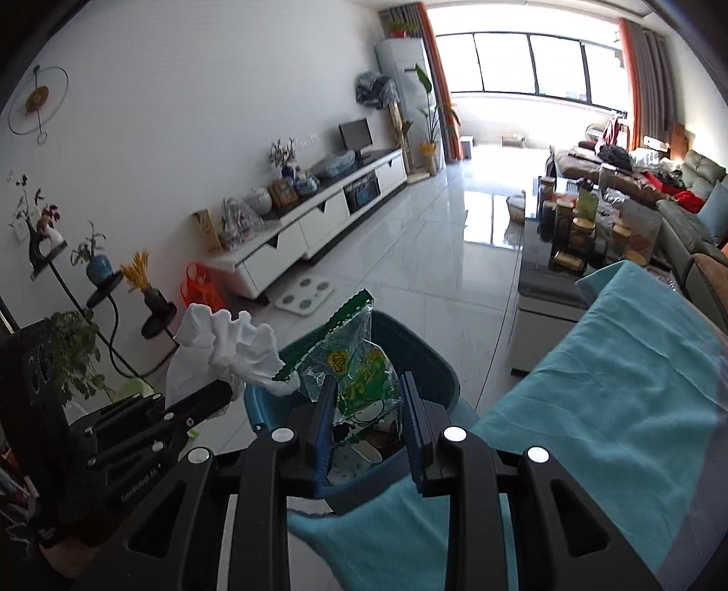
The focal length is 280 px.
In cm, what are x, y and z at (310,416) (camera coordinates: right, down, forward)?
(-1.9, 3.3, 8.7)

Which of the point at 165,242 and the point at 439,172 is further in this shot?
the point at 439,172

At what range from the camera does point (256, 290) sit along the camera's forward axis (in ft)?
4.795

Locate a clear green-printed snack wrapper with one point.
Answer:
(360, 364)

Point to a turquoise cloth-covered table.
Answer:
[614, 387]

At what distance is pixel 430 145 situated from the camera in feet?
8.772

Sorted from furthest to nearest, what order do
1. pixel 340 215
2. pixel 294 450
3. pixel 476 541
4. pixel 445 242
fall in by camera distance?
pixel 340 215 > pixel 445 242 > pixel 294 450 > pixel 476 541

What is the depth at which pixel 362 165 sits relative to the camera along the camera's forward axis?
2127mm

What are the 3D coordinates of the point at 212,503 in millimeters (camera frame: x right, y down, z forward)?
(-40, 49, 52)

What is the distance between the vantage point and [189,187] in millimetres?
1250

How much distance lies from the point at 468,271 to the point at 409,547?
4.887 ft

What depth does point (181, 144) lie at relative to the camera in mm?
1107

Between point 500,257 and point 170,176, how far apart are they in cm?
196.6

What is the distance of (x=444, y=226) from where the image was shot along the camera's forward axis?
6.236ft

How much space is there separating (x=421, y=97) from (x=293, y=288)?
8.541 ft

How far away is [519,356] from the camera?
2.640 ft

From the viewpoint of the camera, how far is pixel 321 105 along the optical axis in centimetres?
189.8

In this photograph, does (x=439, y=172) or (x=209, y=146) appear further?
(x=439, y=172)

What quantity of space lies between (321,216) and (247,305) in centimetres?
76.0
